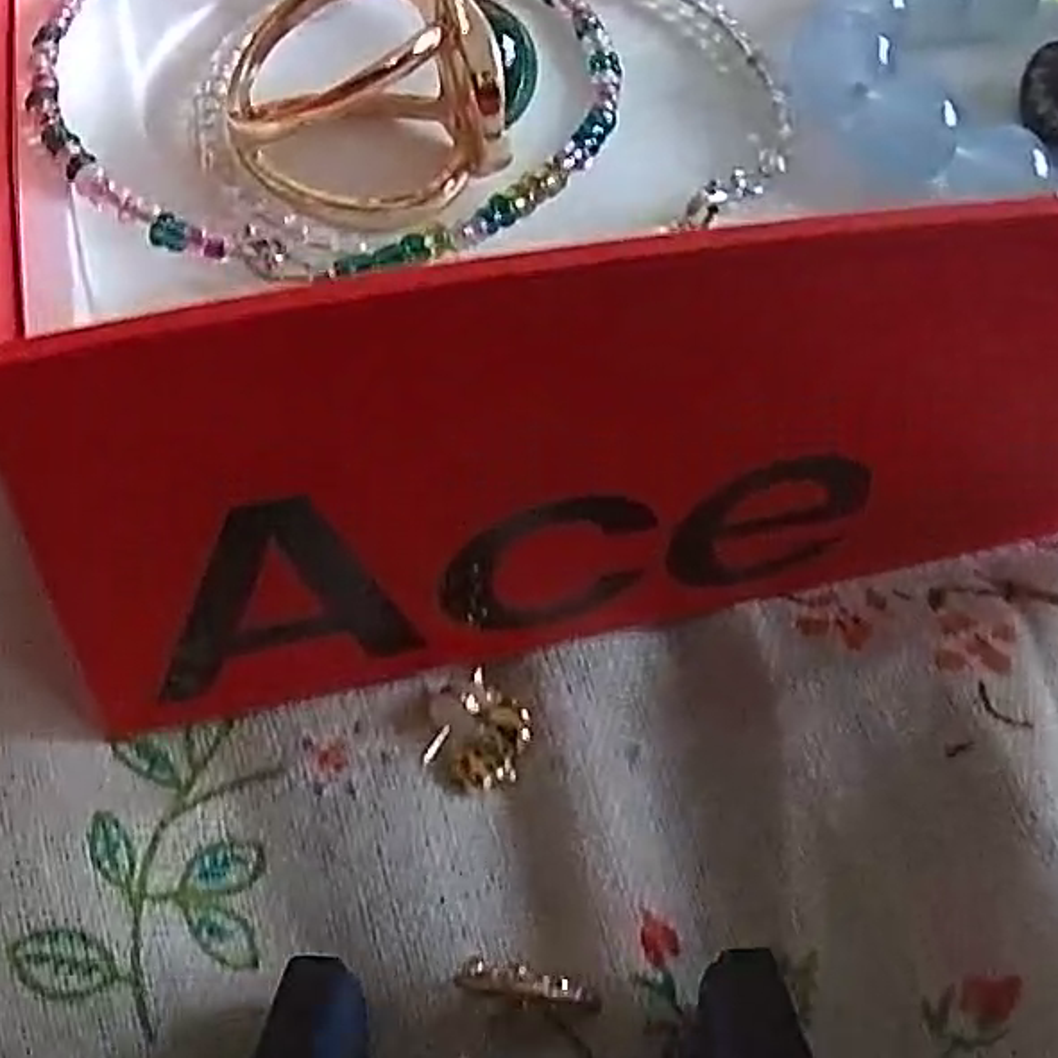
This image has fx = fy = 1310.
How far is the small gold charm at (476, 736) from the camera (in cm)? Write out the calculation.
Real size ≈ 1.1 cm
Edges: (429, 702), (516, 766)
Size in the image = √((516 - 429)² + (766 - 702)²) = 108 px
Distance from the camera = focal length · real size / size in the image = 1310 · 1.1 / 108 = 13.3 cm
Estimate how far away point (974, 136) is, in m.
0.119
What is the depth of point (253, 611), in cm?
11.6
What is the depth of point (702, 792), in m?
0.129
